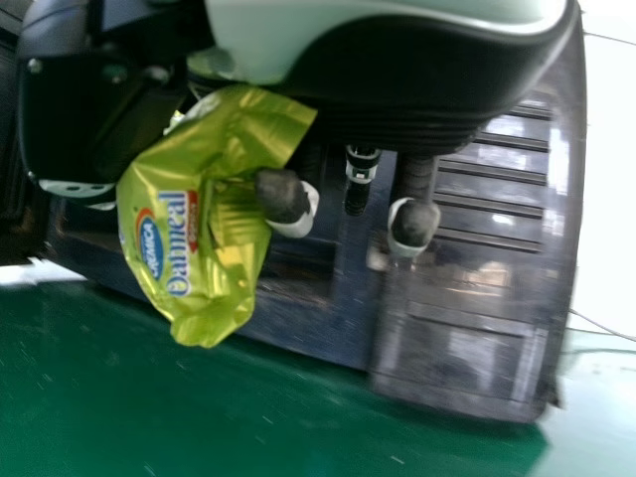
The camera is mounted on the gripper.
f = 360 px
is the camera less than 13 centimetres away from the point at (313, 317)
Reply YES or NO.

NO

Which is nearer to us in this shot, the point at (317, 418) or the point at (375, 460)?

the point at (375, 460)

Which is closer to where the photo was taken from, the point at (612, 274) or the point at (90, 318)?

the point at (90, 318)

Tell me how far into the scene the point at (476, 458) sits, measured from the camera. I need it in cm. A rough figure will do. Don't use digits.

fourteen centimetres

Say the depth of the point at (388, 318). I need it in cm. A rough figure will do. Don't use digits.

nineteen centimetres

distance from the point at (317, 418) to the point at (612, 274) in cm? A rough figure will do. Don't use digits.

fifty-six centimetres

